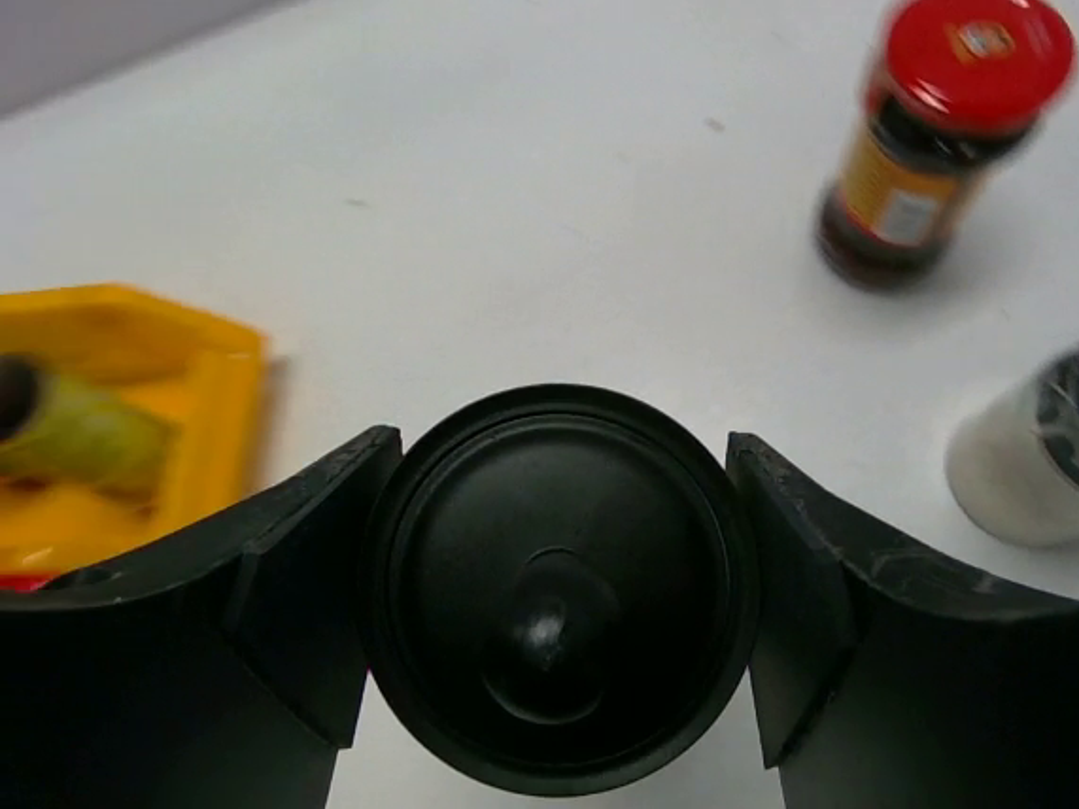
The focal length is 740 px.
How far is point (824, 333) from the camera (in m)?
0.37
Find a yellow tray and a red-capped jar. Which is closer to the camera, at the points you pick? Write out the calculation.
Yellow tray: pixel (182, 363), depth ≈ 37.0 cm
Red-capped jar: pixel (976, 61), depth ≈ 25.6 cm
Compare the depths: 25.6 < 37.0
Closer: red-capped jar
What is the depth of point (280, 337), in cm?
39.1
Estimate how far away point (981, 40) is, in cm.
25.9
